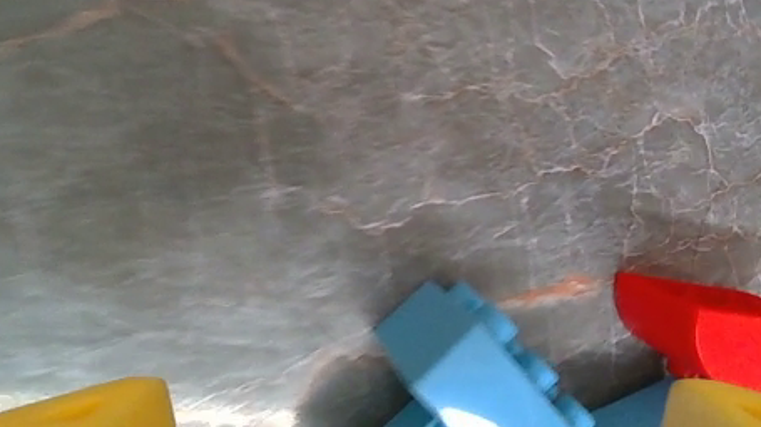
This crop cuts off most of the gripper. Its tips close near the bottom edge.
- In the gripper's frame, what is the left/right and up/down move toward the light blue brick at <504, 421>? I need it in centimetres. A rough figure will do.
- Aligning the claw with the light blue brick at <504, 421> in the gripper frame takes 2 cm right and 4 cm down.
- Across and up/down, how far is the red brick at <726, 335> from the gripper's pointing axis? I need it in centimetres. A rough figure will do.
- The alignment correction needed for the red brick at <726, 335> in the tool frame is 7 cm right and 3 cm down.
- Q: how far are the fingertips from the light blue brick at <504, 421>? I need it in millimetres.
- Measured at the fingertips, my distance to the light blue brick at <504, 421> is 52 mm.
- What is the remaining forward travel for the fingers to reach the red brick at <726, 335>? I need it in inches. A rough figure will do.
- Along the tool axis, the red brick at <726, 335> sits beyond the tool tip by 2 in.
